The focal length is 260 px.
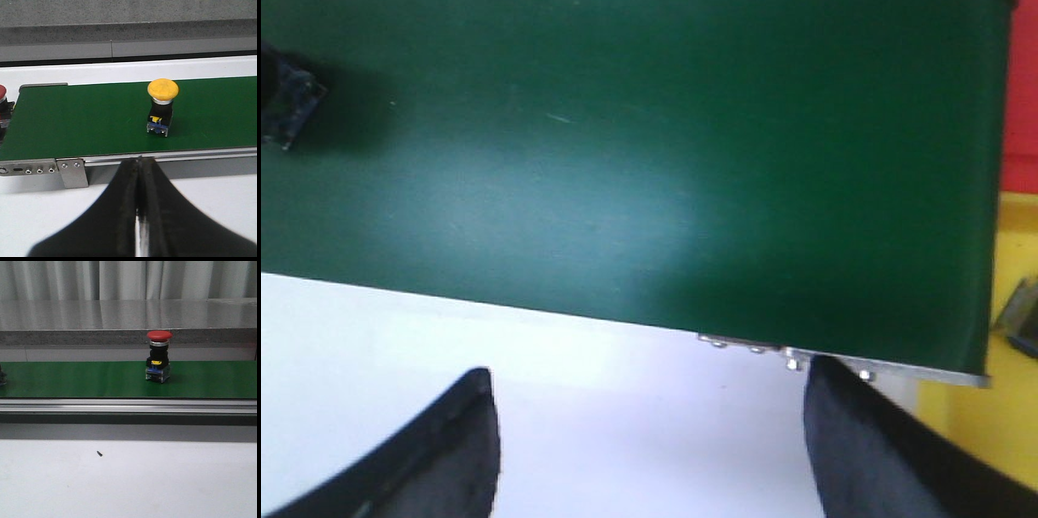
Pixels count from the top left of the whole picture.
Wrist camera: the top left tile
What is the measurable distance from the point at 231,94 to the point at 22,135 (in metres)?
0.32

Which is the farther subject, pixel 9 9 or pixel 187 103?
pixel 9 9

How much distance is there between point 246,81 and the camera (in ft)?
1.45

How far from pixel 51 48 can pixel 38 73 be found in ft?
0.20

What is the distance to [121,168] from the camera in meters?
0.11

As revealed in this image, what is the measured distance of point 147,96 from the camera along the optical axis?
42.2cm

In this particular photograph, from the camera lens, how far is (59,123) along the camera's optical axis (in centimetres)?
38.3

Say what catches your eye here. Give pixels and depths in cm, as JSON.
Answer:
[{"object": "yellow button", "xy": [162, 106], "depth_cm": 33.3}, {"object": "white table", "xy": [28, 214], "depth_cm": 36.6}]

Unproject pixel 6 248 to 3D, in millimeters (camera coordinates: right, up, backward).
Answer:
(-151, -148, -338)

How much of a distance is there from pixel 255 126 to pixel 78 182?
265 millimetres

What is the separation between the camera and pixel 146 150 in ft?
1.14

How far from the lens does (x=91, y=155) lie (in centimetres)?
34.4

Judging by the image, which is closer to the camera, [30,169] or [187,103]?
[30,169]

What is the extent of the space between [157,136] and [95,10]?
1.157ft

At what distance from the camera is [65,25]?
52.7cm

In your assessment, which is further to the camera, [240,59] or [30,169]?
[240,59]

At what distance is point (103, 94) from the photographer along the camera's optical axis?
42.6cm

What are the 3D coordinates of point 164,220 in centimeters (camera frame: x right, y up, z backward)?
(1.0, -2.4, -7.0)
